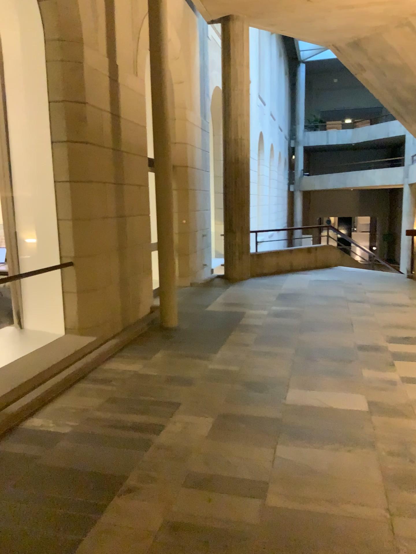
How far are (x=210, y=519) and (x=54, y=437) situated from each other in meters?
1.29

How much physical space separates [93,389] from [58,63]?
3201 mm

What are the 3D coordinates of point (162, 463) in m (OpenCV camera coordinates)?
(-0.26, 1.12, 2.69)

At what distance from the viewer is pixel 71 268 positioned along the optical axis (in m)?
4.93

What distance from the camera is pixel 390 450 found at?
2793mm

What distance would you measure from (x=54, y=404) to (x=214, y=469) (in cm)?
150

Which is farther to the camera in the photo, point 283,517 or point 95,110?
point 95,110

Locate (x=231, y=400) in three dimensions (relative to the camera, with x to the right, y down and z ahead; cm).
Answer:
(19, 99, 354)

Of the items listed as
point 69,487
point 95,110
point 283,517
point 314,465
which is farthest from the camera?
point 95,110

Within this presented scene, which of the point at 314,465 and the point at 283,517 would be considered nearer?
the point at 283,517

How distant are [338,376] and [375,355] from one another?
2.28 feet

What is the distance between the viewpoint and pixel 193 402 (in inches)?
138

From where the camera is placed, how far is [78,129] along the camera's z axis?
4742 mm

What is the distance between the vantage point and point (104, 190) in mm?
4926

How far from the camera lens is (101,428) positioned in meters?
3.12

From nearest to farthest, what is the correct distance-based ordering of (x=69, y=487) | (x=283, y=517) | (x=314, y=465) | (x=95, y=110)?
(x=283, y=517) → (x=69, y=487) → (x=314, y=465) → (x=95, y=110)

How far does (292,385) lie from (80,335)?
2392 mm

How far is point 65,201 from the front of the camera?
4801 millimetres

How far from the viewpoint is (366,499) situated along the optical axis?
2.34m

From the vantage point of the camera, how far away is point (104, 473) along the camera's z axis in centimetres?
259

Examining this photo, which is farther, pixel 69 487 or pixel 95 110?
pixel 95 110

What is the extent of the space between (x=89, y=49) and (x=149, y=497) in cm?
417

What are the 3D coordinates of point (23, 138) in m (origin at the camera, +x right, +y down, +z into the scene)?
(-1.83, -1.32, 4.62)
